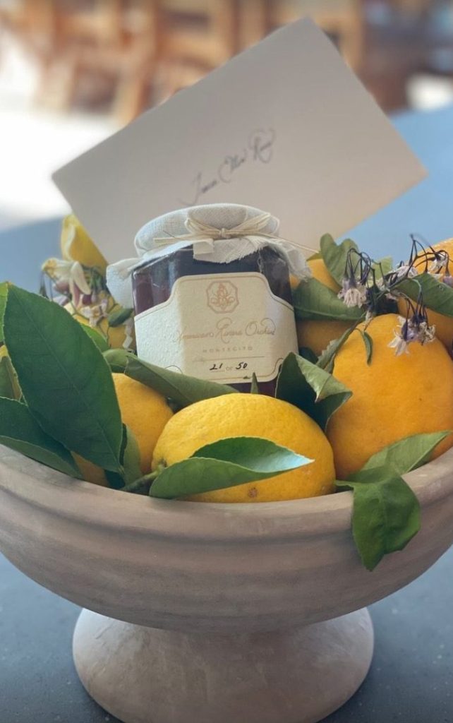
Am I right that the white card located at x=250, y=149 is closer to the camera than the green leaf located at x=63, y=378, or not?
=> no
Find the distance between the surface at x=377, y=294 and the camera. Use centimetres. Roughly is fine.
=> approximately 67 cm
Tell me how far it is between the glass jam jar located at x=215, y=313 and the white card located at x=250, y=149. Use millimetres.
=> approximately 167 mm
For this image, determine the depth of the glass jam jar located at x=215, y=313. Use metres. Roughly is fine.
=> approximately 0.66 m
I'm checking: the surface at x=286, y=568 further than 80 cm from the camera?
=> no
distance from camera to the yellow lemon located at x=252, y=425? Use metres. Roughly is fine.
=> approximately 0.60 m
